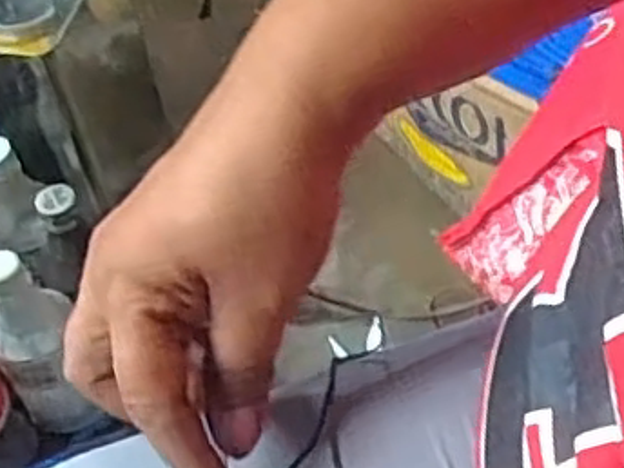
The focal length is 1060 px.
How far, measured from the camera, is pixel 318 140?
31.6 cm

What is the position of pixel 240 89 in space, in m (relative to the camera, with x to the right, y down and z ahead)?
(-0.021, -0.043, 0.323)

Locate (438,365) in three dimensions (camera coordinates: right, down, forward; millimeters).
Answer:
(46, 48, 378)

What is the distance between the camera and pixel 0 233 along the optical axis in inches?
34.48

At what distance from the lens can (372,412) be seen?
368 millimetres

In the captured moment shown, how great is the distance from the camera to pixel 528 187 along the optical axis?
61.9 cm

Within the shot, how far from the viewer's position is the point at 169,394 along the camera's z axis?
326 mm

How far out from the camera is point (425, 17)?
0.313 meters

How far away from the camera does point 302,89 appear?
0.315 metres

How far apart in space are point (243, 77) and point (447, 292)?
0.600 metres

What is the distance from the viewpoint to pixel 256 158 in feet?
1.034

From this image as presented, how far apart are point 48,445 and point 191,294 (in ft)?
1.863

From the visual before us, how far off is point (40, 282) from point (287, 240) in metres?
0.554

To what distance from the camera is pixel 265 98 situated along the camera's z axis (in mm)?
318

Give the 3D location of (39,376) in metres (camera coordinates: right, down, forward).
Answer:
(-0.204, 0.108, 0.803)
